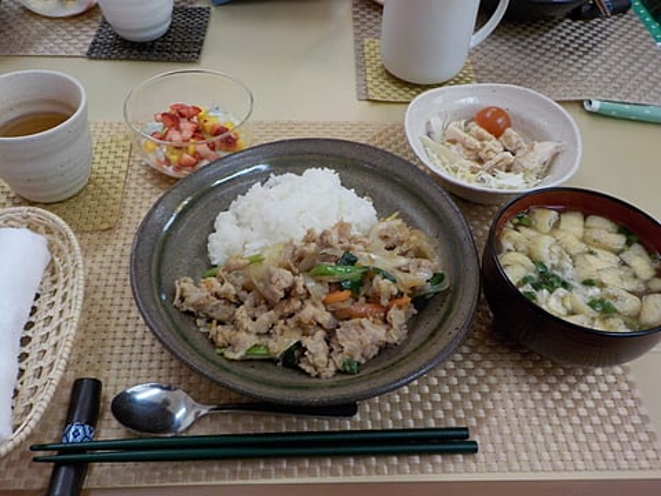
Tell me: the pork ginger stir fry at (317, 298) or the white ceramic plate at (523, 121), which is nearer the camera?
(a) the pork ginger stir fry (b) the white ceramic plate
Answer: a
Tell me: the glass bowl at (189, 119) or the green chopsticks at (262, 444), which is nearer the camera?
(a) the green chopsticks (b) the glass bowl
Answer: a
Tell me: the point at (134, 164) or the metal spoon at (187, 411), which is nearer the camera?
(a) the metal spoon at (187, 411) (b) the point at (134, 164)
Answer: a
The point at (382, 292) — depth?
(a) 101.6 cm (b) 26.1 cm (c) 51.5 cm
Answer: c
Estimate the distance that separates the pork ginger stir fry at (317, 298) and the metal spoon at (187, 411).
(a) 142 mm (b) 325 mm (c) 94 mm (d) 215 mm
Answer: c
